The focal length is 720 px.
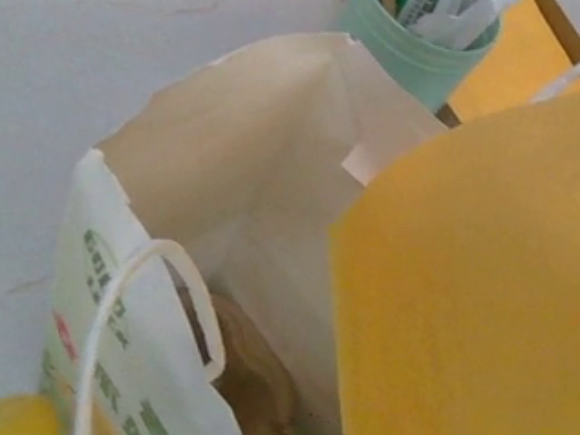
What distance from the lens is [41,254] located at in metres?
0.466

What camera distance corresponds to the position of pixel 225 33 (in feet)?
1.969

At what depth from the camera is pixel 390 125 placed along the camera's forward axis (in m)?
0.270

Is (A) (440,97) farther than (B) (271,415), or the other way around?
(A) (440,97)

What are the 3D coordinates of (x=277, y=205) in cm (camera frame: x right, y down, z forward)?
(-0.5, -0.6, 35.1)

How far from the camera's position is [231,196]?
0.343m

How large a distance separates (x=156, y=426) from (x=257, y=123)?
0.117m

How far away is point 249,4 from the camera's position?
625mm

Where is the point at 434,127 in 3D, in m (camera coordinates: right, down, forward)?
(0.053, -0.033, 0.258)

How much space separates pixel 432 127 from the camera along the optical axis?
10.18 inches

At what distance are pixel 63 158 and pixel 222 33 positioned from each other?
0.174 m

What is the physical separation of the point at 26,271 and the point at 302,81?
0.256 metres

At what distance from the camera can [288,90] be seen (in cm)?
27.7

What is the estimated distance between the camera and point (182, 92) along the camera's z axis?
0.780 ft

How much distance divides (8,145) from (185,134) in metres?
0.278

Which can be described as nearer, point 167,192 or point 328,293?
point 167,192

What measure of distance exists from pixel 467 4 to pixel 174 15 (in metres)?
0.244

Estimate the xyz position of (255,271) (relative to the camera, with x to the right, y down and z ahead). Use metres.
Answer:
(-0.018, 0.029, 0.408)

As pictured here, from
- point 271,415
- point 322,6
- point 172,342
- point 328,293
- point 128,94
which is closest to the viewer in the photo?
point 172,342

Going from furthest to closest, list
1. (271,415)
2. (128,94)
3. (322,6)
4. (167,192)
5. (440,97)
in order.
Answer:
(322,6), (128,94), (440,97), (271,415), (167,192)

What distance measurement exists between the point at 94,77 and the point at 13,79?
52mm

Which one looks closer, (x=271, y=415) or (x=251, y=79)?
(x=251, y=79)

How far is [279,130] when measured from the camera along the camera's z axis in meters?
0.301
